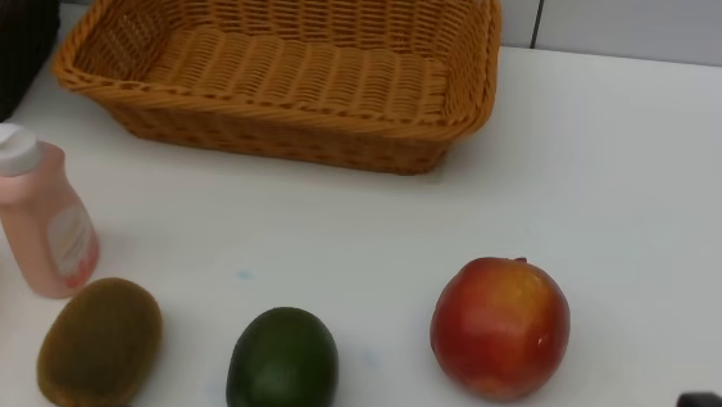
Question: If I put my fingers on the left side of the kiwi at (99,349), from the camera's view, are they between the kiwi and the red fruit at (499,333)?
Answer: No

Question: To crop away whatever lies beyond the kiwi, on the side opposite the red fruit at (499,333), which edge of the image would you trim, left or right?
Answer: Left

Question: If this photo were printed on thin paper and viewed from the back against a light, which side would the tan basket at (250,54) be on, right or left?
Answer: Right

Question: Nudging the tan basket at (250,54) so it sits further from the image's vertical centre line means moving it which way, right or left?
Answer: Left

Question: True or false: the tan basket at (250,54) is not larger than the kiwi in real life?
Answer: False

